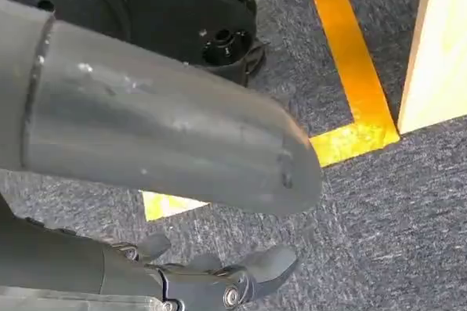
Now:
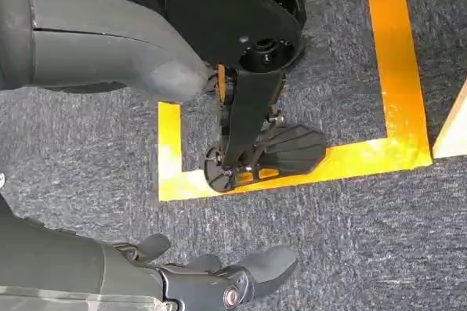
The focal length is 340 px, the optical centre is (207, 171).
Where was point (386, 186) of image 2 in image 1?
[362, 167]
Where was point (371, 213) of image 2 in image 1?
[353, 195]
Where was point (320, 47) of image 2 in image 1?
[278, 50]
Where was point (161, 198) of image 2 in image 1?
[149, 218]
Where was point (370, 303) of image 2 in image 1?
[368, 282]
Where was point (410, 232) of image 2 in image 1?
[393, 206]
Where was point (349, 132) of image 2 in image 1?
[318, 124]
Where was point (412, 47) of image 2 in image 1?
[361, 38]
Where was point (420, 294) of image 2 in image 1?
[413, 264]
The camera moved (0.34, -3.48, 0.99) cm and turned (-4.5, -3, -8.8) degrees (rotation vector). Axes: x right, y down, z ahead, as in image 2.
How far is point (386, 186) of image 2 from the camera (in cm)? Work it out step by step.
Match in image 1: (362, 167)
Lens distortion: small
Without the rotation = (362, 167) rotated by (4.5, 3, 8.8) degrees = (385, 166)
Parallax in y = 166 - 186 = -20 px
Pixels from centre = 166 - 171 = -5 px
Depth = (focal length · move down - pixels from centre · move ahead) / parallax = (340 · (-3.48) - (-5) · 0.99) / (-20) = (-1183.2 - (-4.95)) / (-20) = -1178.25 / (-20) = 58.9 cm
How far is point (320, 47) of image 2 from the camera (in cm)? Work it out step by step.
Match in image 1: (278, 50)
Lens distortion: small
Without the rotation = (278, 50) rotated by (4.5, 3, 8.8) degrees = (320, 32)
Parallax in y = 32 - 47 = -15 px
Pixels from centre = 32 - 171 = -139 px
Depth = (focal length · move down - pixels from centre · move ahead) / parallax = (340 · (-3.48) - (-139) · 0.99) / (-15) = (-1183.2 - (-137.61)) / (-15) = -1045.59 / (-15) = 69.7 cm
